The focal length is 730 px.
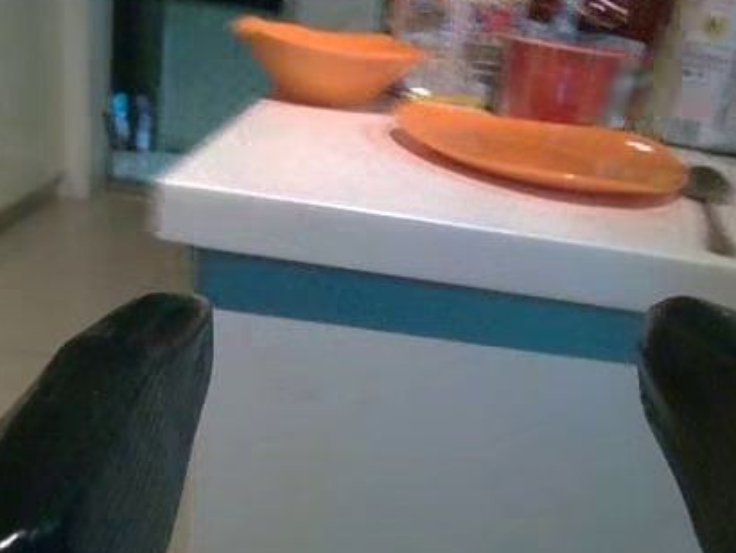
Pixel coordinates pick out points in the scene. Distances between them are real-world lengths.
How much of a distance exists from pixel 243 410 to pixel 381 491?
105 mm

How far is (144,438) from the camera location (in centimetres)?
7.4

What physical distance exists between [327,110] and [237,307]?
279mm

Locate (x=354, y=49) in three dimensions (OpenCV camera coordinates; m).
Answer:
(-0.013, -0.236, 0.748)

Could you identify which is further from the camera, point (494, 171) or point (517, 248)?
point (494, 171)

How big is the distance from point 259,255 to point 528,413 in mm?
188

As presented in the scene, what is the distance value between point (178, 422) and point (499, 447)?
38.9 cm

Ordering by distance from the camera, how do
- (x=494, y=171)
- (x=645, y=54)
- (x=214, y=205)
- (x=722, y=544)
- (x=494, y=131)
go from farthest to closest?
(x=645, y=54)
(x=494, y=131)
(x=494, y=171)
(x=214, y=205)
(x=722, y=544)

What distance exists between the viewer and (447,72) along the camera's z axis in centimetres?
77.8

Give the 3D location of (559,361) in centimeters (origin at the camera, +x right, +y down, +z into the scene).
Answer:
(11.2, 5.0, 42.5)

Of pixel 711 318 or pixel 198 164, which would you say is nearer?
pixel 711 318

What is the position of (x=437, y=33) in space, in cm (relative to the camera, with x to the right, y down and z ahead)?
(7.4, -25.8, 76.1)

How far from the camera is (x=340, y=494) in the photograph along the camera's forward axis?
1.568 ft

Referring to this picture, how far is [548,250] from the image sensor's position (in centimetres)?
38.6

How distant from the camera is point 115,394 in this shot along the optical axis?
0.233 feet

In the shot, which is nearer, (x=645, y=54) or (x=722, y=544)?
(x=722, y=544)

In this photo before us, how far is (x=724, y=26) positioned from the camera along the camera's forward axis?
0.680m

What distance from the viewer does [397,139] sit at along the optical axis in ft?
1.863

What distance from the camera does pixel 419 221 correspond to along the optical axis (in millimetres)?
382

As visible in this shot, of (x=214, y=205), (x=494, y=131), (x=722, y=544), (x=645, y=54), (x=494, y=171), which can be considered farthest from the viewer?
(x=645, y=54)

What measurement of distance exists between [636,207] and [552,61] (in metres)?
0.257

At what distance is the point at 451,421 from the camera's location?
44.7 centimetres

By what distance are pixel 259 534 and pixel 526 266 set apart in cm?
26.5
